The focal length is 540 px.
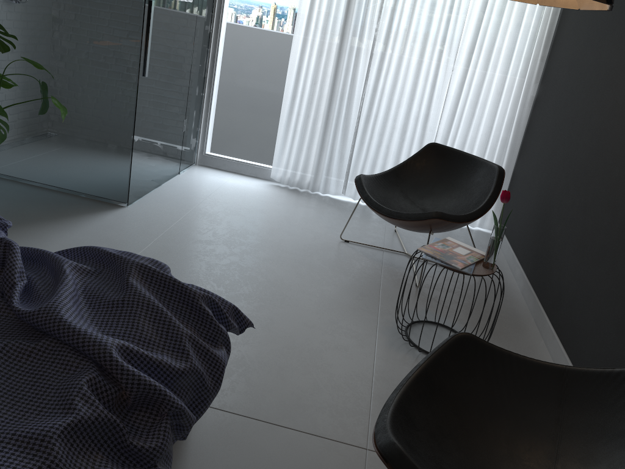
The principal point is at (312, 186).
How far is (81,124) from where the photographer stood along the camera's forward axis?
3335 millimetres

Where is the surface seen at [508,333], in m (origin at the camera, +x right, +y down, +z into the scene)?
(1.00, 0.75, 2.76)

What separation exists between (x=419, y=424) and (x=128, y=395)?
2.66 feet

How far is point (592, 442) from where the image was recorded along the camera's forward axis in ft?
4.87

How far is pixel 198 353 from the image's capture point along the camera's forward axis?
1.33m

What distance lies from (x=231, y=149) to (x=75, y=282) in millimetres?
3245

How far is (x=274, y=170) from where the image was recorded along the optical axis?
4.41 meters

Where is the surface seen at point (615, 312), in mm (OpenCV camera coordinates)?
(1188, 496, 2114)

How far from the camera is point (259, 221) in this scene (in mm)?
3604

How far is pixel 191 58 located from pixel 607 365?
3219 mm

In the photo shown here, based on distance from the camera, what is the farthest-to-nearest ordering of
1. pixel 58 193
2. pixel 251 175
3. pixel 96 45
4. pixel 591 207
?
pixel 251 175 > pixel 58 193 > pixel 96 45 > pixel 591 207

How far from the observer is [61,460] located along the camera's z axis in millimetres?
926

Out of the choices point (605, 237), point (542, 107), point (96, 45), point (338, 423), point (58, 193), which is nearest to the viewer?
point (338, 423)

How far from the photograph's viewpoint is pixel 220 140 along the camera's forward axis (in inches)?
179

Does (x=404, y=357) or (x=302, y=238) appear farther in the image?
(x=302, y=238)

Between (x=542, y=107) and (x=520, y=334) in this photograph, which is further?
(x=542, y=107)

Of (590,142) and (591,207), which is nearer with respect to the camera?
(591,207)

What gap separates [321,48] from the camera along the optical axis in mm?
4057

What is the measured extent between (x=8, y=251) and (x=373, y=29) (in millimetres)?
3182

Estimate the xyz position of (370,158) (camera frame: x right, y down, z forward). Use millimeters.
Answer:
(464, -222, 4289)

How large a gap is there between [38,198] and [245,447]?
2290mm

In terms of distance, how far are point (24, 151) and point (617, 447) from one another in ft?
11.3

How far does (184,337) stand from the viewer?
130 centimetres
